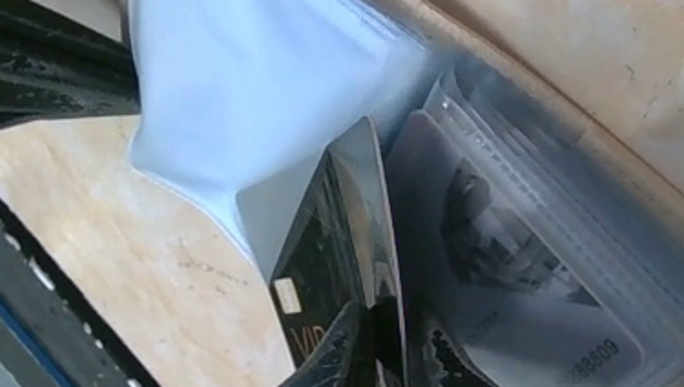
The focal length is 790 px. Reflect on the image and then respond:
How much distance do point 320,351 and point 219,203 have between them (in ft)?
0.30

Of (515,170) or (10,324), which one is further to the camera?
(10,324)

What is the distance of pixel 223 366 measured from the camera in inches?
10.55

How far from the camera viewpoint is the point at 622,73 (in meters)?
0.12

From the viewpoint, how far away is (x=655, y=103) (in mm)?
117

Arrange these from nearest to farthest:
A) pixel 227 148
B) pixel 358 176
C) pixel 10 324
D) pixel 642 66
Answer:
pixel 642 66, pixel 358 176, pixel 227 148, pixel 10 324

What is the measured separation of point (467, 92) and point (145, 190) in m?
0.13

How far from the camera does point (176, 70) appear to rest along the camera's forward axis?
0.585 feet

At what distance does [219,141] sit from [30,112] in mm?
48

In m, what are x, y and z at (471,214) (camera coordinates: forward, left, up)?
(0.135, -0.023, -0.004)

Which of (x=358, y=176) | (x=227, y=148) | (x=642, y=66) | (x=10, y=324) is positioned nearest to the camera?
(x=642, y=66)

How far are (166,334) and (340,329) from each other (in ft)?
0.57

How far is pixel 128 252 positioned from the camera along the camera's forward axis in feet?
0.88

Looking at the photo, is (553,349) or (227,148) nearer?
(553,349)

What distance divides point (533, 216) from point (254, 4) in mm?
68

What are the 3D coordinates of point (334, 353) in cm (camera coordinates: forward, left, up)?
(11.0, 0.1, -2.2)

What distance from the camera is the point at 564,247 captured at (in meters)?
0.12

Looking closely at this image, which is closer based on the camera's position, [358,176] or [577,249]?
[577,249]

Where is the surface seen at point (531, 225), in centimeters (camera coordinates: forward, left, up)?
(12.7, -3.1, -0.5)

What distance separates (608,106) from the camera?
4.84 inches

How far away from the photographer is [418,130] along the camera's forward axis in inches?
5.44

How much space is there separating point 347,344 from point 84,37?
0.11m

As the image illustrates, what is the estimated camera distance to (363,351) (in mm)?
115
